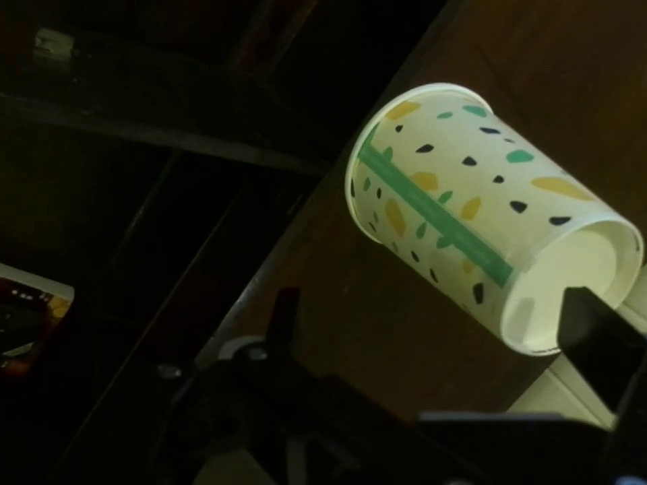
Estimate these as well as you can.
Between the spot at <353, 316> and the spot at <538, 393>, the one that comes first in depth is the spot at <353, 316>.
Measured from the camera, the spot at <1, 162> is forty-three centimetres away.
Relative to the camera, the spot at <342, 168> sits at a depth of twenty-four centimetres.
Taking depth into account, the spot at <353, 316> and the spot at <1, 162> are thirty-four centimetres apart.
The spot at <559, 302> lies at roughly seventeen centimetres from the camera.
The camera is separated from the spot at <292, 228> by twenty-five centimetres.
The distance between the lens and the spot at <281, 46> is forty-four centimetres.
